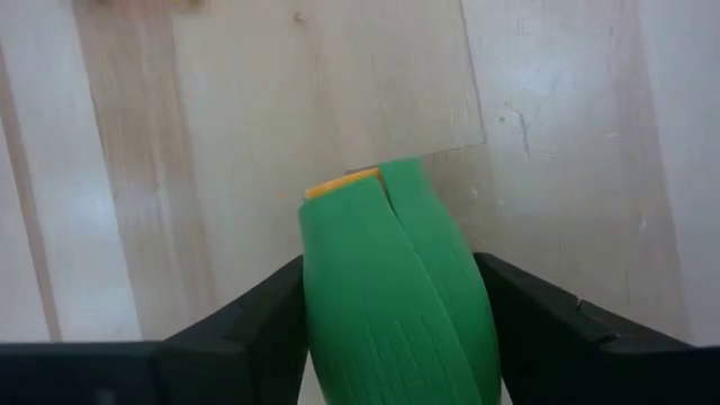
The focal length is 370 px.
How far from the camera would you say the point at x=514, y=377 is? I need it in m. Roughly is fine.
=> 0.08 meters
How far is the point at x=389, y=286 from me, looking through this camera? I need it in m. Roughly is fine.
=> 0.07 meters
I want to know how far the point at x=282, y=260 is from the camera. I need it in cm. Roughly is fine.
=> 12 centimeters
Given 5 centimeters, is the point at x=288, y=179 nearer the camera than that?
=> no
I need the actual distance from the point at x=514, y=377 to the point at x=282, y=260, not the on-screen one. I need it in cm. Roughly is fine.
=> 7 centimeters
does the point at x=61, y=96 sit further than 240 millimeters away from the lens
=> no
